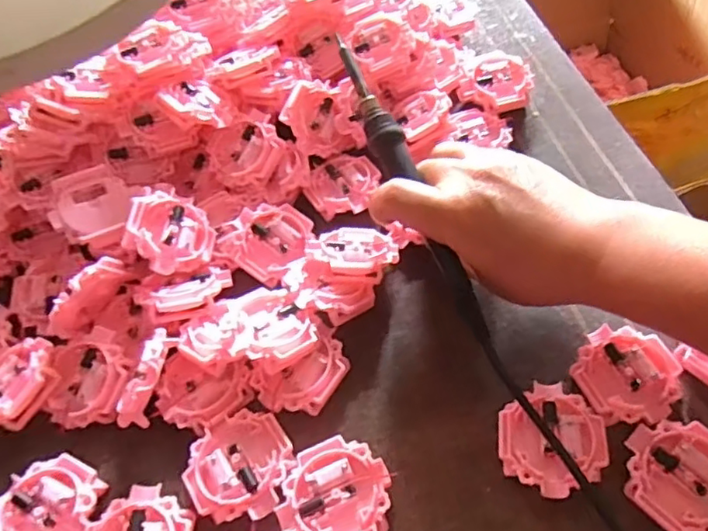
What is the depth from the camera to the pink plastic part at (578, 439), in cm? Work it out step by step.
Edges: (553, 384), (553, 499)
Actual size parallel to the image plane: about 5.9 cm
Size in the image = 499 - 384 = 115 px
Focal length: about 590 px
Distance = focal length * actual size / size in the image = 590 * 5.9 / 115 = 30.3 cm
